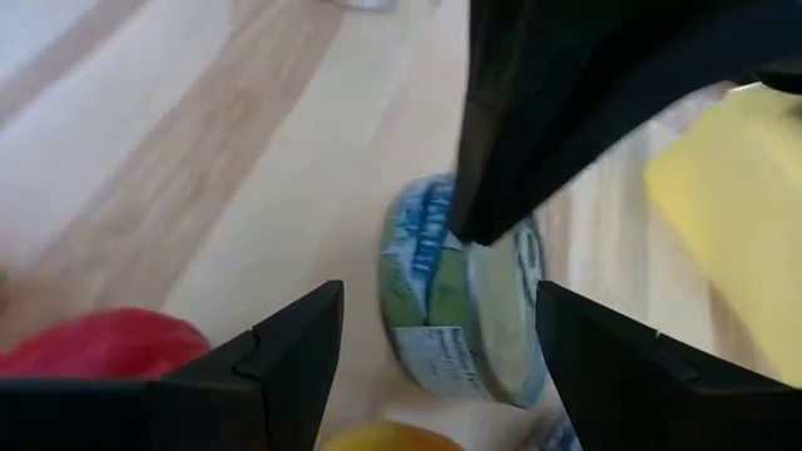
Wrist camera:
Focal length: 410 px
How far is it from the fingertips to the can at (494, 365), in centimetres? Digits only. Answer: 2.5
